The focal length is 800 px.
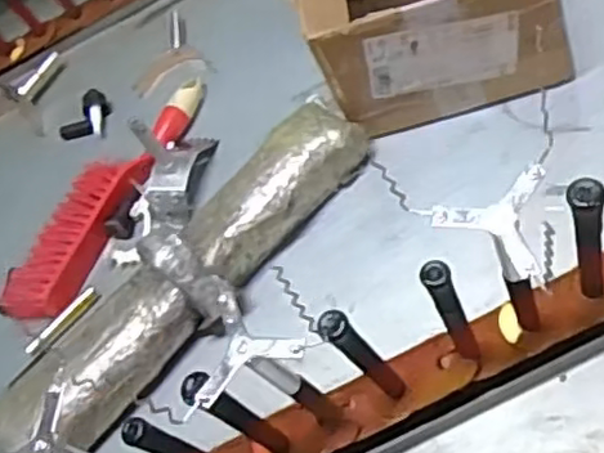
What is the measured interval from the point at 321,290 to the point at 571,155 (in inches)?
9.70

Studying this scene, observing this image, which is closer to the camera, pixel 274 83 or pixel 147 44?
pixel 274 83

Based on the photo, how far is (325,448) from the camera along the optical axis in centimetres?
62.4

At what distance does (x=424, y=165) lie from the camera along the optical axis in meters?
0.73

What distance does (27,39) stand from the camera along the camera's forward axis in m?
1.03

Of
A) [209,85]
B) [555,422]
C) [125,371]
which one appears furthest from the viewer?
[209,85]

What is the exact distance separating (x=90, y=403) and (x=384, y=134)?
0.36m

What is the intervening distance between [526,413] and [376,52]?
314 millimetres

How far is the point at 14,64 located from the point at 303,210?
0.51 metres

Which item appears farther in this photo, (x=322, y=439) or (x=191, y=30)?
(x=191, y=30)

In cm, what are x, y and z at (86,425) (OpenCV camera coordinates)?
(-18.5, 16.9, 70.0)

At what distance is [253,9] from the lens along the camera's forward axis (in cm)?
93.7

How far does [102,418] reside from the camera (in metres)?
0.71

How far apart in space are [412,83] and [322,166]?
0.11 meters

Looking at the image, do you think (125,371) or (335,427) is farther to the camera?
(125,371)

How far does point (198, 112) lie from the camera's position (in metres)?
0.89

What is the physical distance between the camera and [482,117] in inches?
29.30

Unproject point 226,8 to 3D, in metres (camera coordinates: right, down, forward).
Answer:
(-0.092, -0.263, 0.949)

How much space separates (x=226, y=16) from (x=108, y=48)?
0.609 feet

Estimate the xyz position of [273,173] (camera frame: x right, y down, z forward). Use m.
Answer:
(-0.026, -0.049, 0.731)

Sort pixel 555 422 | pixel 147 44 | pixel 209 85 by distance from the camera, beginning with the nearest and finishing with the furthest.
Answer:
pixel 555 422 → pixel 209 85 → pixel 147 44

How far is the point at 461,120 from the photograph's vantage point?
0.75 metres

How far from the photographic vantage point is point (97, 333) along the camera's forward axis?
71.9cm
